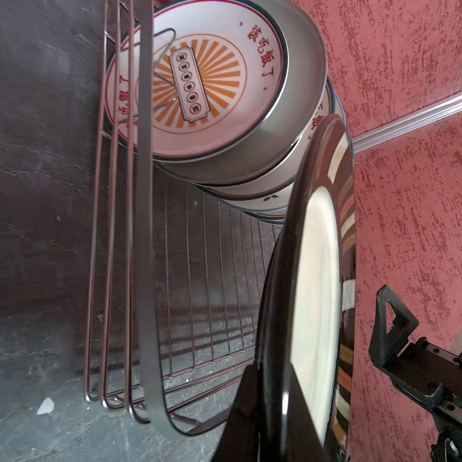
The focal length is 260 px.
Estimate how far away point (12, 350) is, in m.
0.161
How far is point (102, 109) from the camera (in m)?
0.246
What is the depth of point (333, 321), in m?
0.215
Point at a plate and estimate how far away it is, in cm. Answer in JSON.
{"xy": [308, 371], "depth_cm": 17.1}
